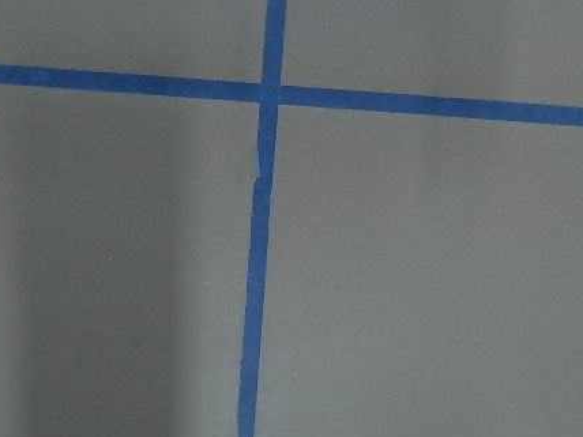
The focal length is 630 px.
- depth reading for the spot at pixel (x=26, y=105): 33.2 cm
- the spot at pixel (x=417, y=290) distance from lens: 34.2 cm
- depth reading for the spot at pixel (x=218, y=184): 33.7 cm
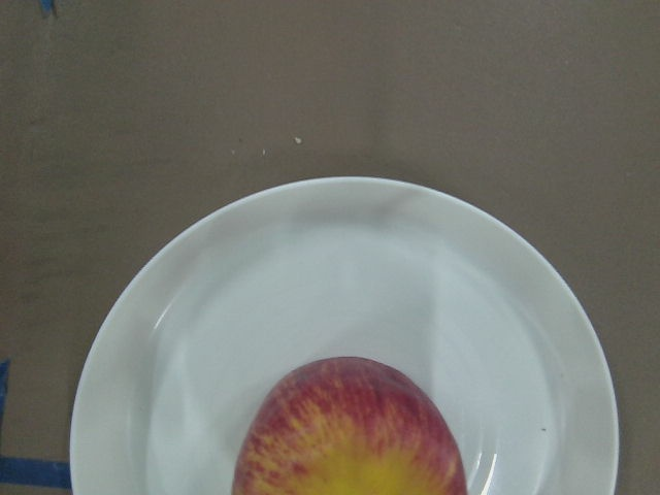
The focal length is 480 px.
- depth reading for the spot at pixel (x=605, y=269): 18.4 cm
- the spot at pixel (x=622, y=118) distance from lens: 18.4 cm
- depth reading for the spot at pixel (x=127, y=294): 15.7 cm
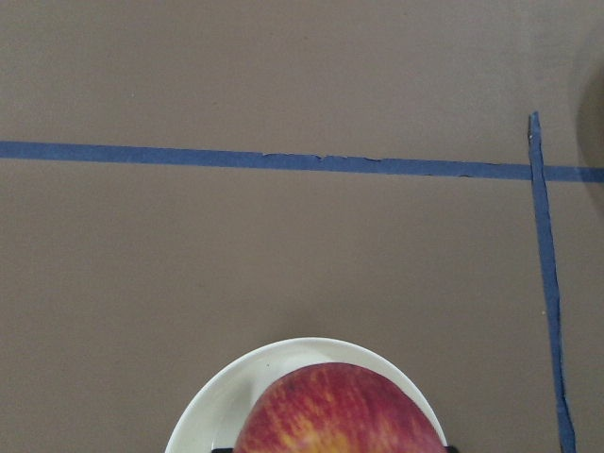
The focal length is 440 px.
- depth reading for the spot at pixel (x=174, y=251): 24.0 cm
- the spot at pixel (x=487, y=92) distance from lens: 27.8 cm
- depth reading for the spot at pixel (x=489, y=60): 28.3 cm
